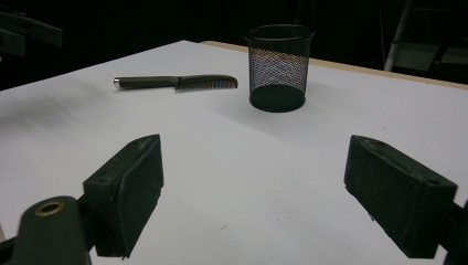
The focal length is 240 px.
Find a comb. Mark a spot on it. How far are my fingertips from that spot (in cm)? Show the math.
Where the fingertips would meet: pixel (252, 146), depth ≈ 11.2 cm
Comb: pixel (209, 81), depth ≈ 42.1 cm
Ahead = object depth − fingertip depth = 42.1 − 11.2 = 30.9 cm
Right of the fingertips ≈ -5.2 cm
Down from the fingertips ≈ -9.6 cm
Distance = √(ahead² + right² + down²) = √(30.9² + (-5.2)² + (-9.6)²) = 32.8 cm
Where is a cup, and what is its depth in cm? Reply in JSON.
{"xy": [278, 41], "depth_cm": 27.1}
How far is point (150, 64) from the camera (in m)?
0.54
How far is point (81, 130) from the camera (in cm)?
32.4
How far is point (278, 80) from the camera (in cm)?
30.5
